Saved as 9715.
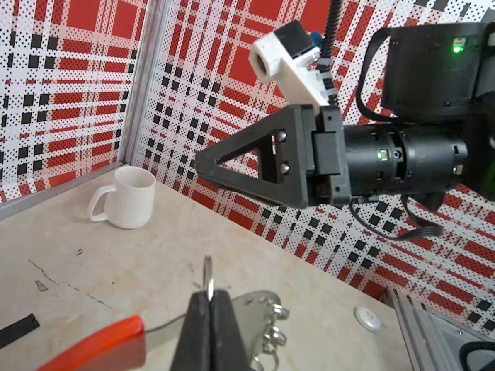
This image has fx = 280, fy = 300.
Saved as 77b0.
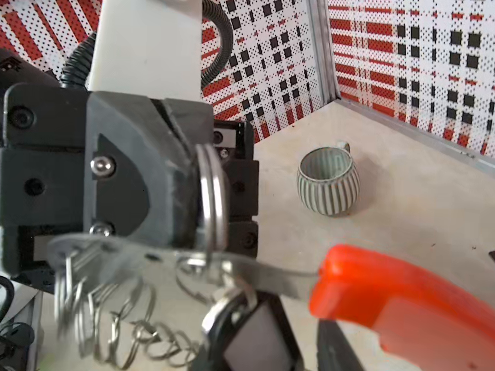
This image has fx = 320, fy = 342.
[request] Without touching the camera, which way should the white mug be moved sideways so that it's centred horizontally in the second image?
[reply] left
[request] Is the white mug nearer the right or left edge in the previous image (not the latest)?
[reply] left
